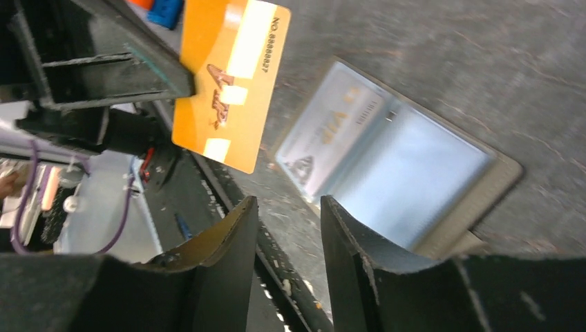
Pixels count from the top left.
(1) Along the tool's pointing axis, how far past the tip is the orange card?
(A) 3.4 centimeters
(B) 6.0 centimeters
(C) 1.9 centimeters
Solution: B
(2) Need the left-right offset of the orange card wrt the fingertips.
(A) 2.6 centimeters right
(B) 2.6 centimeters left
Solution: B
